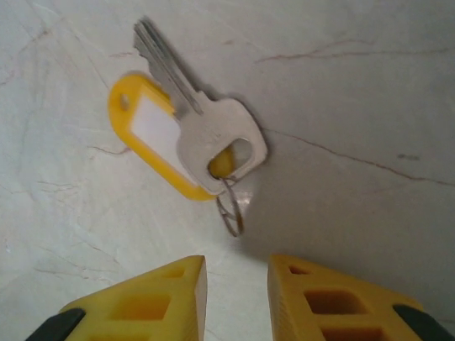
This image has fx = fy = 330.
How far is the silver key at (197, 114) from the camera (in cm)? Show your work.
Actual span ≈ 5.3 cm
Edge pixels: (134, 25), (242, 176)
Span in the image = √((242 - 134)² + (176 - 25)²) = 186 px
Distance from the camera = focal length · actual span / span in the image = 330 · 5.3 / 186 = 9.4 cm
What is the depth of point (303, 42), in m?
0.071
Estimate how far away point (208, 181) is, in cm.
9.4
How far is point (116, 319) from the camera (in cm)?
6.1
